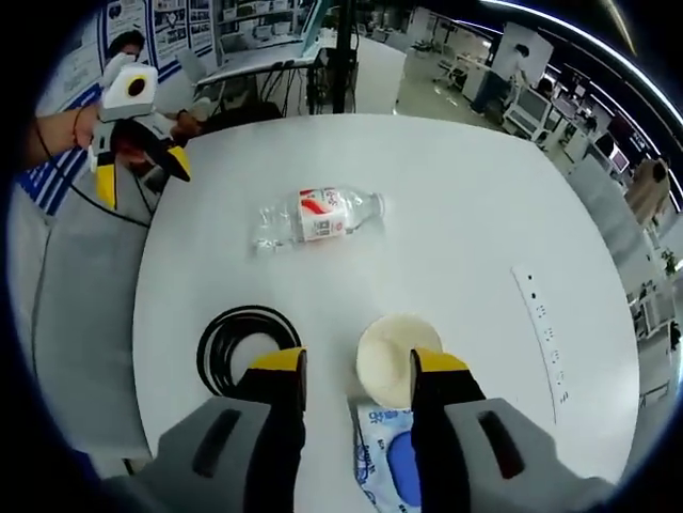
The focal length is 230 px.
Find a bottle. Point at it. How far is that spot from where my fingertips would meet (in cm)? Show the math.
Where the fingertips would meet: at (372, 339), depth ≈ 12.8 cm
Bottle: at (312, 214), depth ≈ 23.9 cm
Ahead = object depth − fingertip depth = 23.9 − 12.8 = 11.1 cm
Right of the fingertips ≈ -5.6 cm
Down from the fingertips ≈ -9.2 cm
Straight-line distance = √(ahead² + right² + down²) = √(11.1² + (-5.6)² + (-9.2)²) = 15.5 cm
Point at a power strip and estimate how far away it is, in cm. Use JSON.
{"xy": [535, 299], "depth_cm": 26.7}
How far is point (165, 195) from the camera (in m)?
0.299
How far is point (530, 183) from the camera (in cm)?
44.5
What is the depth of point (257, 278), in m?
0.247
